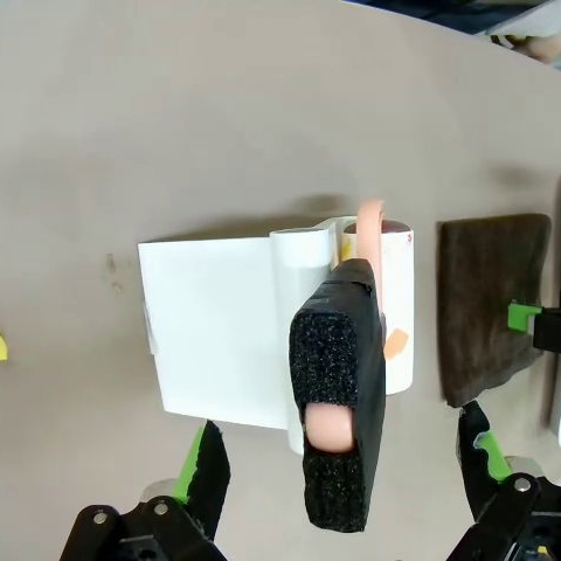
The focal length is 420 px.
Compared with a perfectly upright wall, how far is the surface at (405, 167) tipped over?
~90°
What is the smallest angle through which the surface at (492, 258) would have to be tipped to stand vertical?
~88°
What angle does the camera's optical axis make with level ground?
~64°
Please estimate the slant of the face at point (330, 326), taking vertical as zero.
~51°
